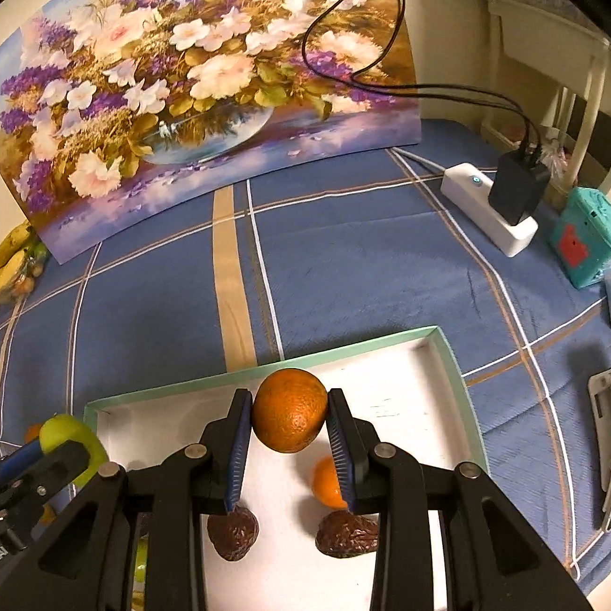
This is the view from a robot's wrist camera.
more distant: the small tan round fruit located at <288, 414> or the power strip located at <466, 185>: the power strip
the small tan round fruit located at <288, 414> grasp width: 28 millimetres
measured depth of the floral painting located at <111, 113>: 225 millimetres
the floral painting located at <111, 113> to the small tan round fruit located at <288, 414> straight line: 371 millimetres
the tray located at <403, 382> depth: 189 millimetres
